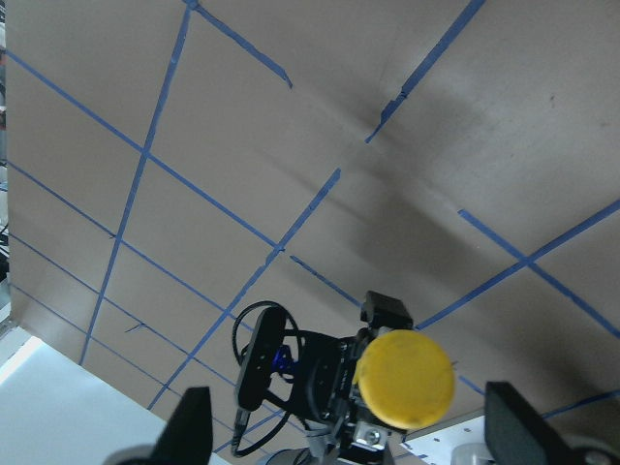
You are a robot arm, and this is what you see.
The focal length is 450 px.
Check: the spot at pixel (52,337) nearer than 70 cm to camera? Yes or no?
No.
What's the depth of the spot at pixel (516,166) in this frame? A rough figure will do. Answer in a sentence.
The spot at pixel (516,166) has a depth from the camera of 46 cm.
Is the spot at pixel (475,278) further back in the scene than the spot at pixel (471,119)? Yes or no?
Yes.
